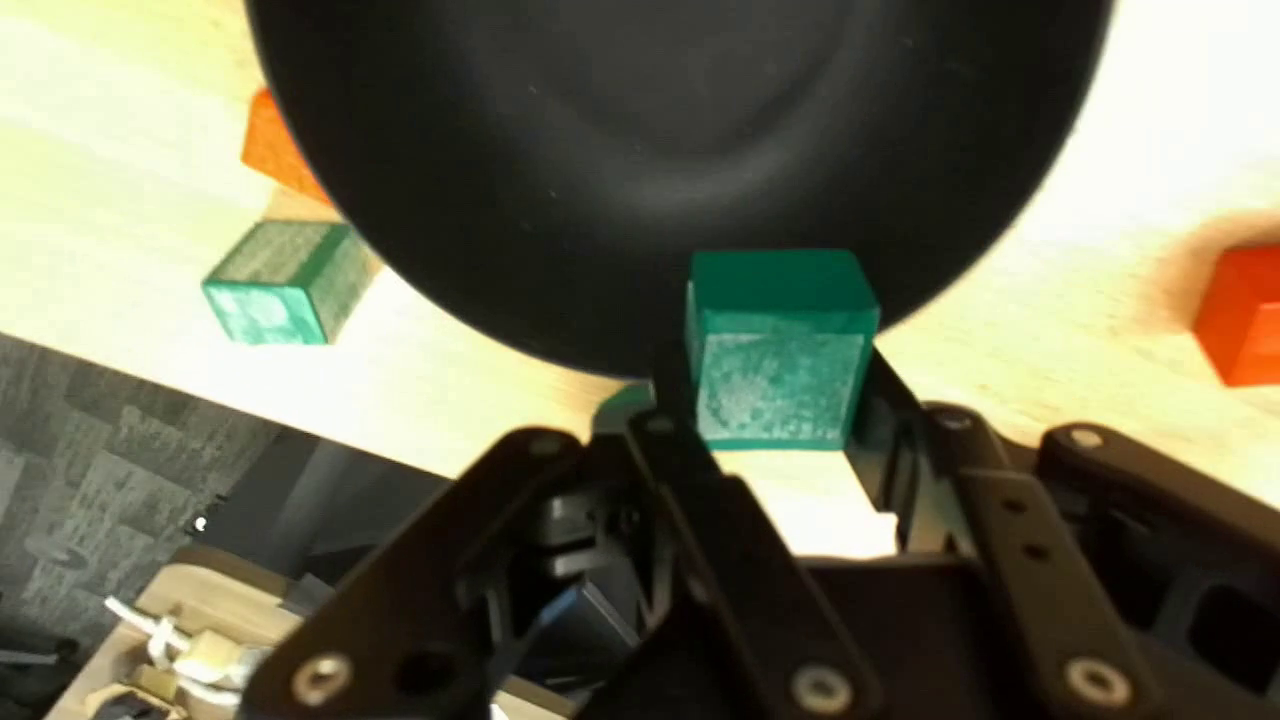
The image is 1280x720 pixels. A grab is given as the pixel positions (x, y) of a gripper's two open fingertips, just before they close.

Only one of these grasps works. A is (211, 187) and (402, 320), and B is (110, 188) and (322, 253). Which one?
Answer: A

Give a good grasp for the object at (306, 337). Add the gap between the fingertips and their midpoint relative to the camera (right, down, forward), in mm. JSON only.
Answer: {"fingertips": [[203, 234], [403, 299]], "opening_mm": 71, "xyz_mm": [-122, -35, 266]}

